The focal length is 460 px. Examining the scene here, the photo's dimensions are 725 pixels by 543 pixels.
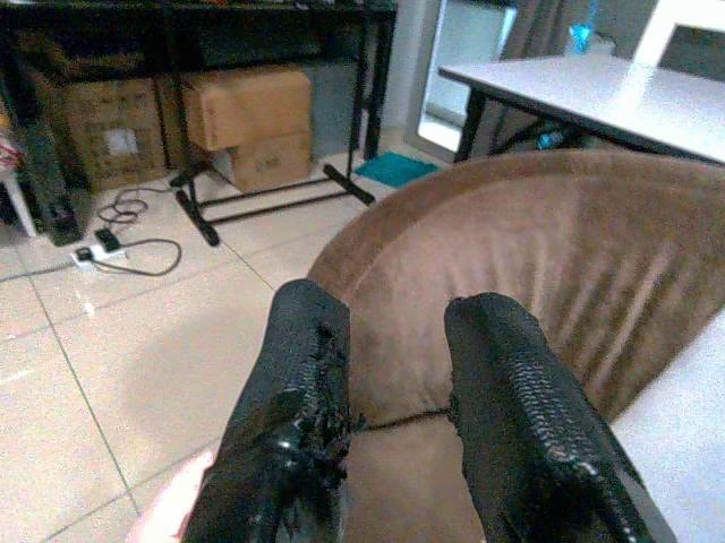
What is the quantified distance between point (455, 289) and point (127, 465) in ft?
2.568

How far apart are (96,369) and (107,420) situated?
0.153 metres

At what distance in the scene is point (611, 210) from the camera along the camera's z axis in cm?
52.7

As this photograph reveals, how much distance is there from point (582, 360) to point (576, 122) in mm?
371

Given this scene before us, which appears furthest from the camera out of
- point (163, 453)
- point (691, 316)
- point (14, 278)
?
point (14, 278)

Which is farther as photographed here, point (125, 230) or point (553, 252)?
point (125, 230)

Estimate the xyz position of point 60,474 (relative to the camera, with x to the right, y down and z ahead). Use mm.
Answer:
(-590, 403, 889)

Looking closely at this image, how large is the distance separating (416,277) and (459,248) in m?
0.062

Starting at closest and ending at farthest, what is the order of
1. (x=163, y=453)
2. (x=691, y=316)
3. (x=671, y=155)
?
1. (x=691, y=316)
2. (x=671, y=155)
3. (x=163, y=453)

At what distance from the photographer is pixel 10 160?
126.6 cm

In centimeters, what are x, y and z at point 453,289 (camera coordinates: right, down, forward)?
(10.4, 2.6, 53.8)

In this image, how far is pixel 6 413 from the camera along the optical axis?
0.977 meters

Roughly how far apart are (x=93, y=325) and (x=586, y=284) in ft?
3.834

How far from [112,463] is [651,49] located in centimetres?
152.3

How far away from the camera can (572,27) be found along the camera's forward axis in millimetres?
1454

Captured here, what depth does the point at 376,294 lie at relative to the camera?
20.25 inches

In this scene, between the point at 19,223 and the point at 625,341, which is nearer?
the point at 625,341

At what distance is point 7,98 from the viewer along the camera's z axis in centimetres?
118.6

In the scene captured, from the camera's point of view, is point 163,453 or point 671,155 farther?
point 163,453

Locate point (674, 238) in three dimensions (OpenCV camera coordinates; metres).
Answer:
(0.336, -0.031, 0.499)

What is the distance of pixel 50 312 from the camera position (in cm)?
120.9

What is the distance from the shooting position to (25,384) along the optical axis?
3.399 ft

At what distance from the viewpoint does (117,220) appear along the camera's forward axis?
156.0cm
